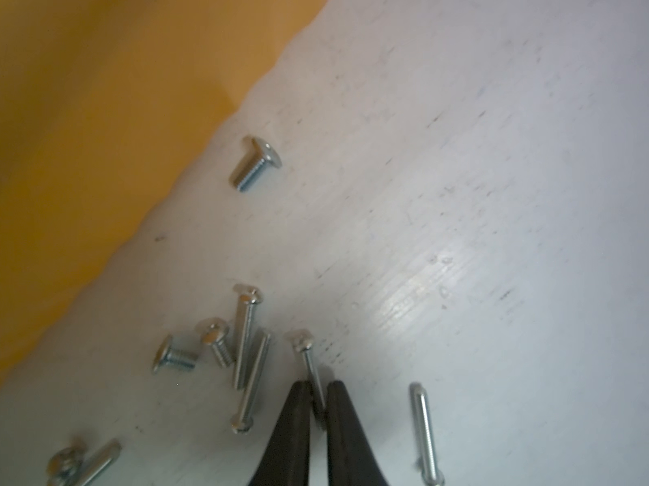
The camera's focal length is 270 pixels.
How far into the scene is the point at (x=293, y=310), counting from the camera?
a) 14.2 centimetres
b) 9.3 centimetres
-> b
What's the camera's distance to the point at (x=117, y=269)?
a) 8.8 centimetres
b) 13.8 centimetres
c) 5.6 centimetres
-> a
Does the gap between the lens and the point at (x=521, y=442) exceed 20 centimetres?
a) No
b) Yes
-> a
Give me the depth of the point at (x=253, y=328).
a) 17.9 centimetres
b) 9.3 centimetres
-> b
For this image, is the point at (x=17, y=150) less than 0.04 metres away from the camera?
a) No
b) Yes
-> a
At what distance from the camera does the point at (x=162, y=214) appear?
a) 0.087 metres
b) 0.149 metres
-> a
